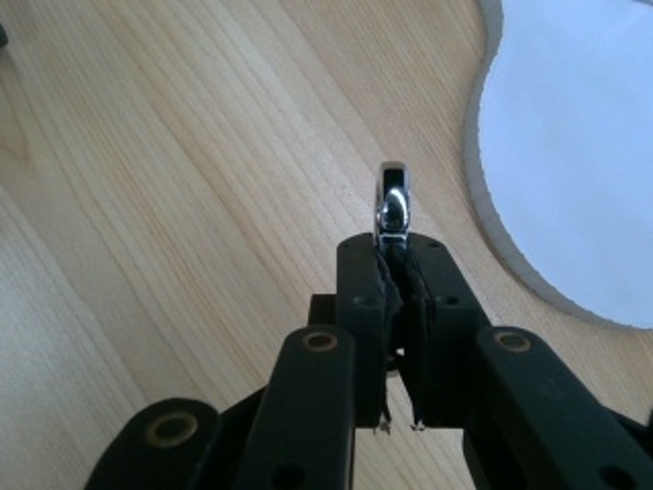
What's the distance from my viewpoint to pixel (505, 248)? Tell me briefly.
Looks like 196 mm.
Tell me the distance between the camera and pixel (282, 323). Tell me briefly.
Estimated at 188 mm.
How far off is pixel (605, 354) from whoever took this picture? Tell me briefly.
Maybe 201 mm.
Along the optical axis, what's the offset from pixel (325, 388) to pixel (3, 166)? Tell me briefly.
123 mm farther.
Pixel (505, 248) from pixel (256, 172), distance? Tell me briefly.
Roughly 116 mm.
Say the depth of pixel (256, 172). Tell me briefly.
Somewhere near 196 mm.
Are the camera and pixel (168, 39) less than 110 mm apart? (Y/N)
N
